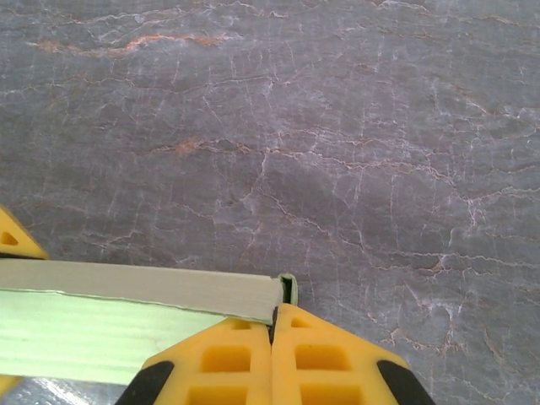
> How far must I push the gripper forward so the fingertips line up with the box located at [127, 313] (cm)?
Projected onto the approach axis, the distance from the fingertips to the box located at [127, 313] comes to 1.4 cm.
> What's the lateral misalignment of the box located at [127, 313] relative to the jaws (cm)?
I need to move sideways to line up with the box located at [127, 313], and the move is 5.0 cm to the left.
